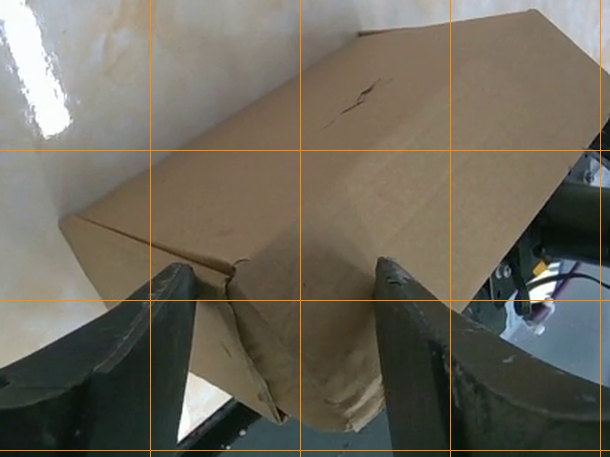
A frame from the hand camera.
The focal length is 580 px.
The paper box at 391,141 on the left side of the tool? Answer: Nope
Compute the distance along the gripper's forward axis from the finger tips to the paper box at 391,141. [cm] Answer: 4 centimeters
